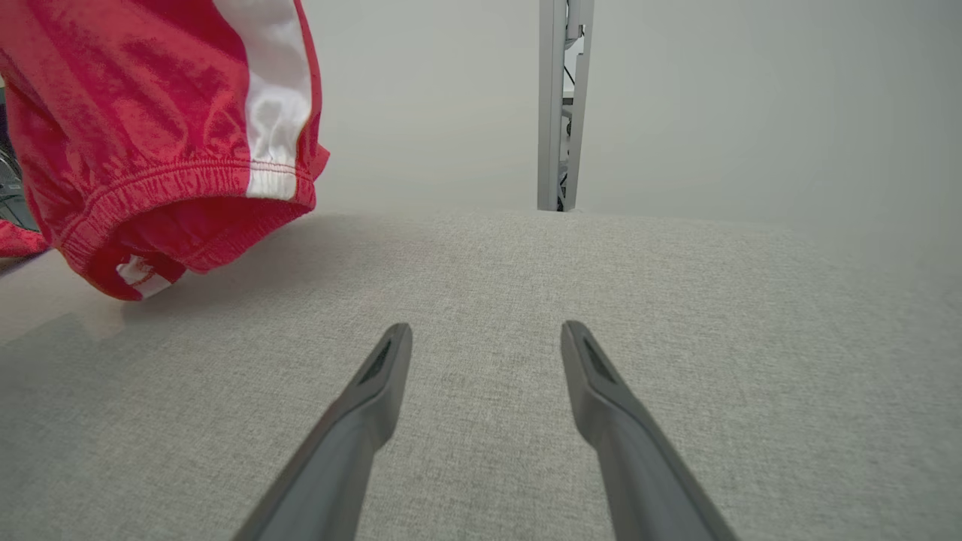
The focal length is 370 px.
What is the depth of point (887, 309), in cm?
21.2
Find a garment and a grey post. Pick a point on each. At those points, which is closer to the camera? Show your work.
Garment: at (151, 135), depth ≈ 17.0 cm
Grey post: at (553, 106), depth ≈ 55.3 cm
Depths: 17.0 < 55.3
Closer: garment
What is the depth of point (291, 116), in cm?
19.1
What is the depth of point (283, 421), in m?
0.167
